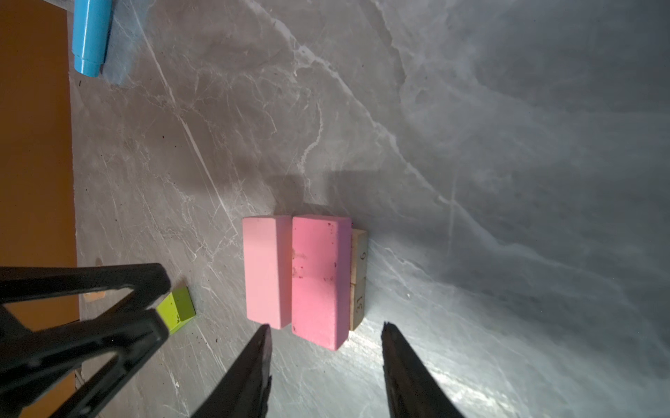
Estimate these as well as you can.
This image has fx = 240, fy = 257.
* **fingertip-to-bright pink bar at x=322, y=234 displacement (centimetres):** left 0.1; up 2.2; forward 3.5
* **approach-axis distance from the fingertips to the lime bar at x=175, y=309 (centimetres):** 9.9
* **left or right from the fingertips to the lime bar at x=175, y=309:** left
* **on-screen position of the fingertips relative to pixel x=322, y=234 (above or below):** below
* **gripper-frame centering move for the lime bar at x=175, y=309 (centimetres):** left 14.4; down 10.1
